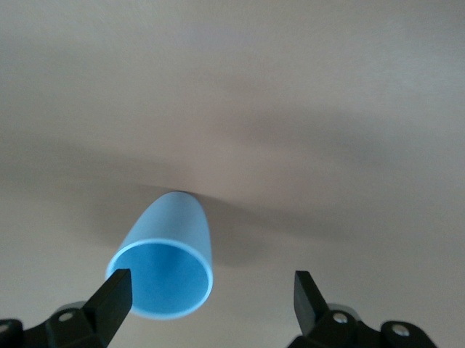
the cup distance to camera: 28.6 cm.
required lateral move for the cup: Left.
